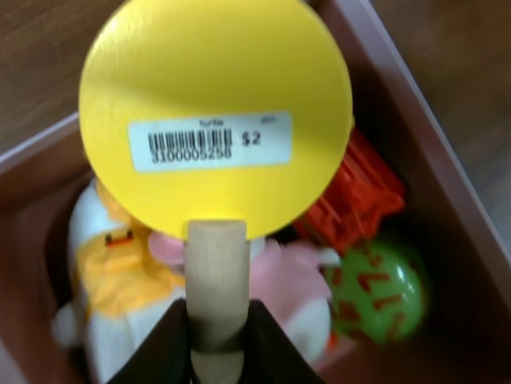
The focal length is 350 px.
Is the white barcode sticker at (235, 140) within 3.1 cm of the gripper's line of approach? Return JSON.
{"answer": false}

